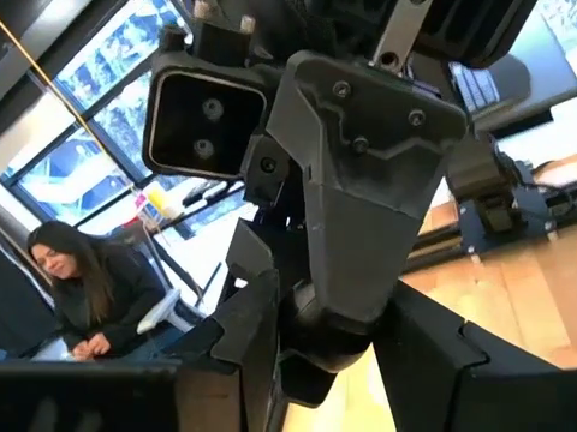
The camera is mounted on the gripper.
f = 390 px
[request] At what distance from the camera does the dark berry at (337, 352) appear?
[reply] 0.09 m.
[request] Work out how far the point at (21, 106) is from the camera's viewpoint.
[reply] 3.55 m.
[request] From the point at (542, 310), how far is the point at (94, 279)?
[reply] 1.57 m.
